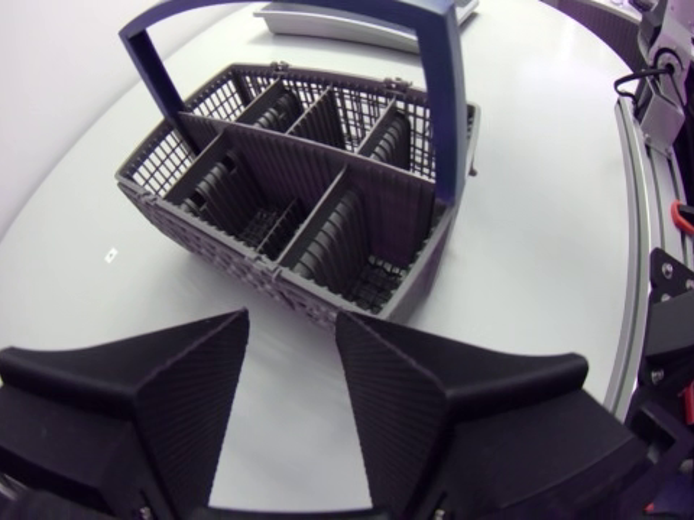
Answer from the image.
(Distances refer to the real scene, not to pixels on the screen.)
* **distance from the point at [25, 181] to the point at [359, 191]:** 675 mm
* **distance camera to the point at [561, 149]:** 300 mm
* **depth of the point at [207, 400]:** 69 mm
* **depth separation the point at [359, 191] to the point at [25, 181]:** 206 mm
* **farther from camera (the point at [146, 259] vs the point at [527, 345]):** The point at [146, 259]
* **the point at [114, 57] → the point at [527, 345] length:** 824 mm
